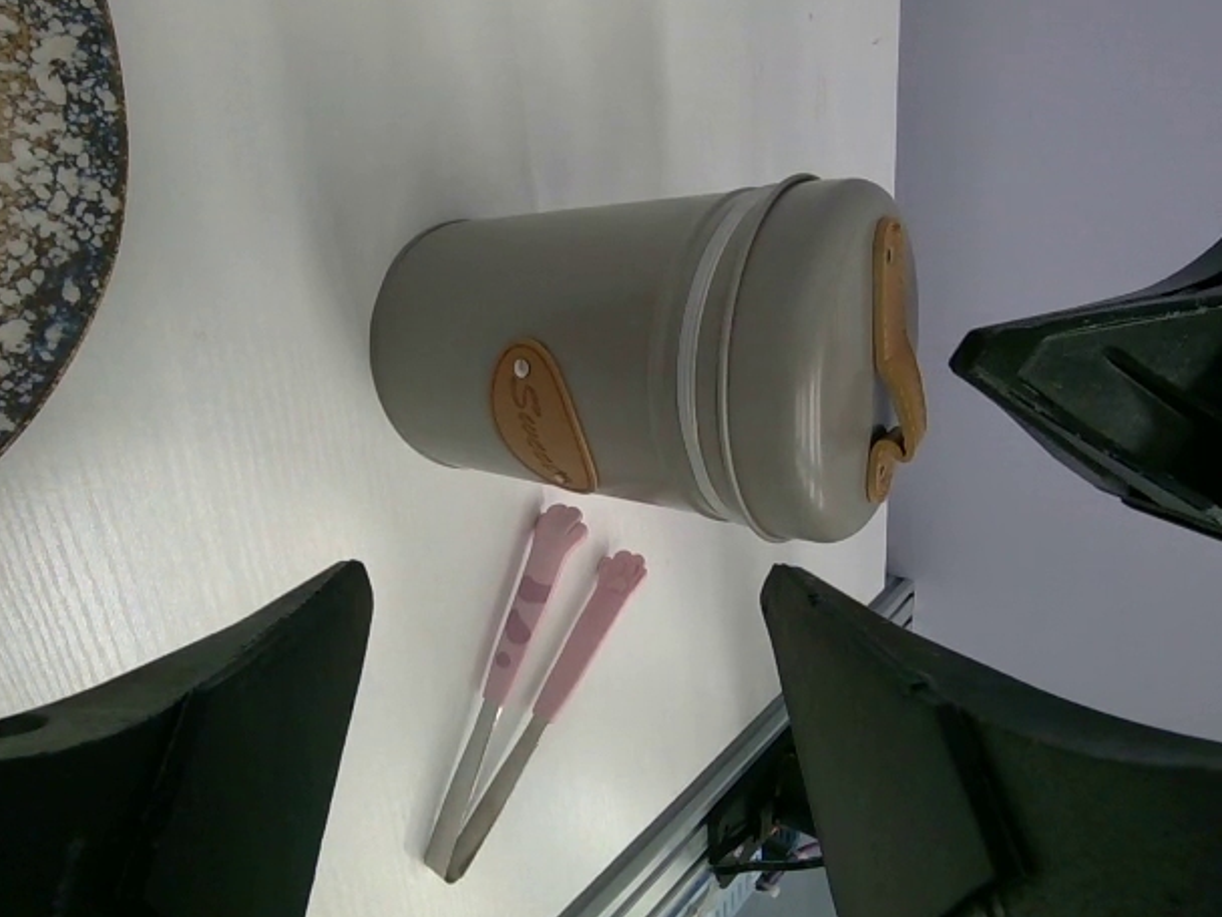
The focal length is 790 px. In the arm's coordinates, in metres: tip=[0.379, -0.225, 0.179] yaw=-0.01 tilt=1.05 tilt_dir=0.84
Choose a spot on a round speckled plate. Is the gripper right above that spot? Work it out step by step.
Round speckled plate: pixel (31, 129)
Spot straight below the gripper: (190, 482)
Offset right in the picture ≈ -0.040 m
Offset up in the picture ≈ 0.099 m
Picture right, in the arm's axes = (cos(yaw), sin(yaw)) = (cos(-0.01), sin(-0.01)) = (1.000, -0.010)
Picture up, in the arm's axes = (-sin(yaw), cos(yaw)) = (0.010, 1.000)
Move = offset right × picture right + offset up × picture up = -0.040 × (1.000, -0.010) + 0.099 × (0.010, 1.000) = (-0.039, 0.099) m
Goal = tip + move = (0.379, -0.225) + (-0.039, 0.099) = (0.340, -0.126) m
Length of the move = √((-0.039)² + 0.099²) = 0.106 m
Lined up (within 0.02 m)? 0.106 ≥ 0.02, so no
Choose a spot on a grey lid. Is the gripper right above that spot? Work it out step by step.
Grey lid: pixel (800, 381)
Spot straight below the gripper: (190, 482)
Offset right in the picture ≈ 0.077 m
Offset up in the picture ≈ 0.037 m
Picture right, in the arm's axes = (cos(yaw), sin(yaw)) = (cos(-0.01), sin(-0.01)) = (1.000, -0.010)
Picture up, in the arm's axes = (-sin(yaw), cos(yaw)) = (0.010, 1.000)
Move = offset right × picture right + offset up × picture up = 0.077 × (1.000, -0.010) + 0.037 × (0.010, 1.000) = (0.077, 0.036) m
Goal = tip + move = (0.379, -0.225) + (0.077, 0.036) = (0.456, -0.189) m
Length of the move = √(0.077² + 0.036²) = 0.085 m
Lined up (within 0.02 m)? 0.085 ≥ 0.02, so no
